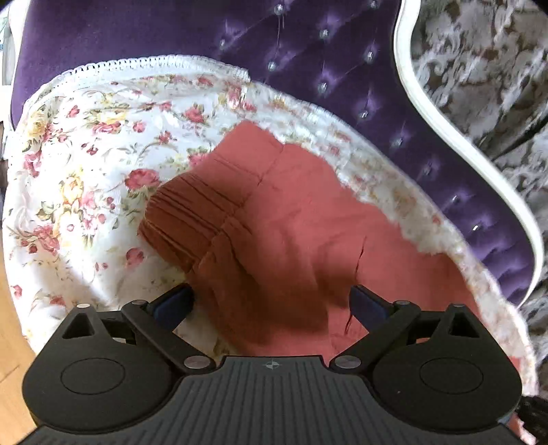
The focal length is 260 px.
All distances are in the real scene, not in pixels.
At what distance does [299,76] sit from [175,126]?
1.150 ft

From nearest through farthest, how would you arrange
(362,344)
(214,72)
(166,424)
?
(166,424), (362,344), (214,72)

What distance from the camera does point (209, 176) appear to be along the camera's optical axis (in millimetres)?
160

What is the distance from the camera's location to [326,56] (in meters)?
0.419

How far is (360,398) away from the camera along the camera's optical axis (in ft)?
0.153

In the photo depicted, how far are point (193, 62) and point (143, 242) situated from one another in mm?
329

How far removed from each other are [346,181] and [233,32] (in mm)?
352

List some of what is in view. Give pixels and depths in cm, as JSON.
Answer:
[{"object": "floral cover", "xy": [86, 164], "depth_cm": 14.9}]

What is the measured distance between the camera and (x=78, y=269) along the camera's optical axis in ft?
0.411

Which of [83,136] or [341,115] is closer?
[83,136]

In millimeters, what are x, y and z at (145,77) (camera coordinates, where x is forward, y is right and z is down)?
(242, -153, -180)

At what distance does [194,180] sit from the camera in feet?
0.514

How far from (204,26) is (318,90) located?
0.261 m

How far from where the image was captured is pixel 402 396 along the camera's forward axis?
0.044 m

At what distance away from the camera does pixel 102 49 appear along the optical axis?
20.3cm

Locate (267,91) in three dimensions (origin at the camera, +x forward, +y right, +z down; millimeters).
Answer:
(397, -8, -234)

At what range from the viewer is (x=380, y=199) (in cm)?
34.2

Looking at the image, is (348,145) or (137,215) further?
(348,145)
